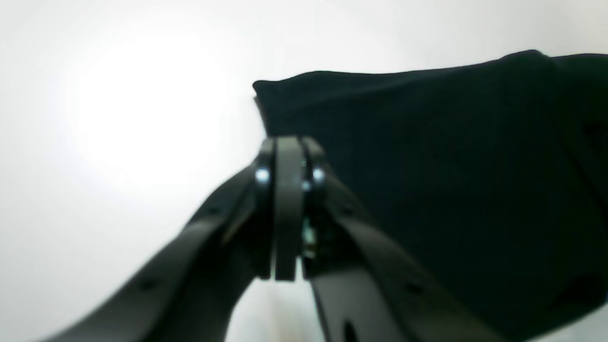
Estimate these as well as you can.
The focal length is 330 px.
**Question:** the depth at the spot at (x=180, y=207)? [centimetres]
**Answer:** 18.7

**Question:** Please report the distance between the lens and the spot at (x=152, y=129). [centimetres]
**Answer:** 19.8

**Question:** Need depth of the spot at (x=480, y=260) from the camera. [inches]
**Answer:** 9.3

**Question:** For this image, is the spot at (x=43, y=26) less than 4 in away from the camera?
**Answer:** no

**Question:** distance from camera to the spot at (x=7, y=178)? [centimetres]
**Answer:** 16.5

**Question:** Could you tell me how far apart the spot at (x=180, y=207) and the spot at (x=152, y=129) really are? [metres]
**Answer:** 0.053

